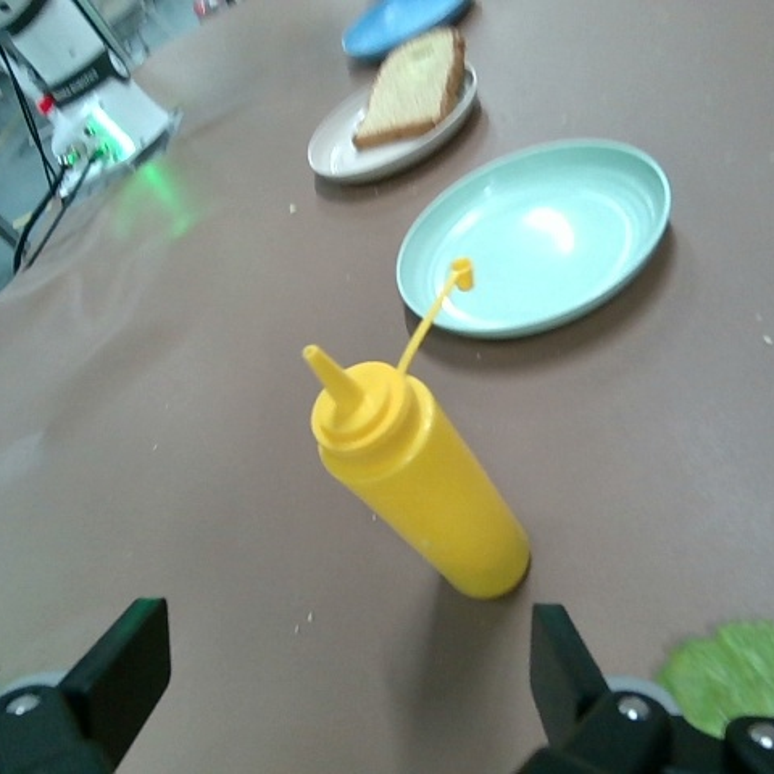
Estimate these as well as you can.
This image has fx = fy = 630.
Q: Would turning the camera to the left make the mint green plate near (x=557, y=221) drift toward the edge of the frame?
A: Yes
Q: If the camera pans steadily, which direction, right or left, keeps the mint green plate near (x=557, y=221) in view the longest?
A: Right
